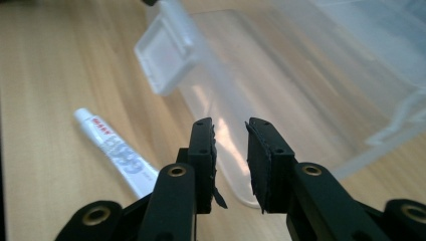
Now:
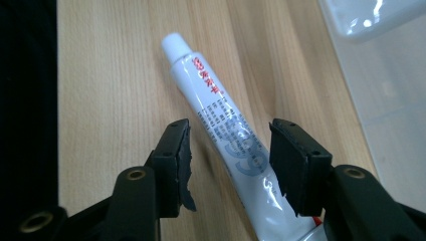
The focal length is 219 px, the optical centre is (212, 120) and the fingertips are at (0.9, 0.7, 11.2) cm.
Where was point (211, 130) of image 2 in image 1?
[108, 153]
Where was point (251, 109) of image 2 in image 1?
[137, 142]
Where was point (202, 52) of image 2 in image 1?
[103, 116]
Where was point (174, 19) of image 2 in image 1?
[83, 100]
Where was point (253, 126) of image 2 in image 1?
[139, 150]
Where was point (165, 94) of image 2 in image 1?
[81, 144]
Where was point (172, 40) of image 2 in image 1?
[80, 111]
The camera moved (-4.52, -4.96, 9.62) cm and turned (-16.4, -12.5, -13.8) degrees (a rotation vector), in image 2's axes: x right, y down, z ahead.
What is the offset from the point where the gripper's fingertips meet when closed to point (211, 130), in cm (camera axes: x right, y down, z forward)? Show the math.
Match in image 1: (108, 153)
Lens distortion: small
With the camera's turn undone = (108, 153) rotated by (16.4, 12.5, 13.8) degrees = (164, 71)
Shift in y = 71 − 130 = -59 px
Pixels from centre = 71 − 120 = -49 px
Depth = (focal length × move down − pixels from centre × move ahead) ÷ shift = (219 × (-4.96) − (-49) × 9.62) ÷ (-59) = (-1086.24 − (-471.38)) ÷ (-59) = -614.86 ÷ (-59) = 10.4 cm
Right of the camera = (x − centre x) × depth ÷ focal length = (211 − 212) × 10.4 ÷ 219 = 0.0 cm
Down from the camera = (y − centre y) × depth ÷ focal length = (130 − 120) × 10.4 ÷ 219 = 0.5 cm
From the fingertips = (right, down, depth) − fingertips = (0.0, 0.5, 10.4) − (0.9, 0.7, 11.2) = (-0.9, -0.2, -0.8) cm
Between the fingers? yes
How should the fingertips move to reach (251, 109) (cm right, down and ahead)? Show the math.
Match in image 1: (137, 142)
Lens distortion: small
With the camera's turn undone = (137, 142) rotated by (16.4, 12.5, 13.8) degrees = (191, 67)
Shift in x = 191 − 251 = -60 px
Pixels from centre = 191 − 212 = -21 px
Depth = (focal length × move right − pixels from centre × move ahead) ÷ shift = (219 × (-4.52) − (-21) × 9.62) ÷ (-60) = (-989.88 − (-202.02)) ÷ (-60) = -787.86 ÷ (-60) = 13.1 cm
Right of the camera = (x − centre x) × depth ÷ focal length = (251 − 212) × 13.1 ÷ 219 = 2.3 cm
Down from the camera = (y − centre y) × depth ÷ focal length = (109 − 120) × 13.1 ÷ 219 = -0.7 cm
From the fingertips = (right, down, depth) − fingertips = (2.3, -0.7, 13.1) − (0.9, 0.7, 11.2) = (1.4, -1.4, 1.9) cm
Between the fingers? no
